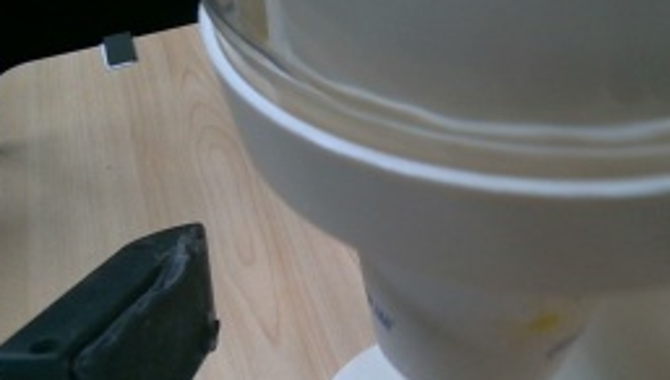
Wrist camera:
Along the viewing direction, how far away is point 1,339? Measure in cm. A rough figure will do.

Somewhere near 28 centimetres.

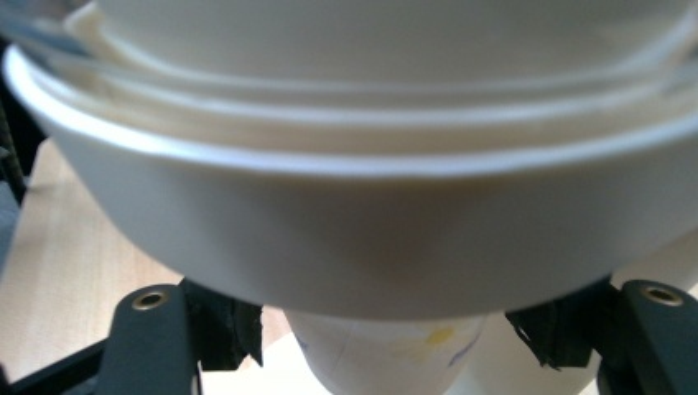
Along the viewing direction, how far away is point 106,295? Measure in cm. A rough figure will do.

Somewhere near 23 centimetres.

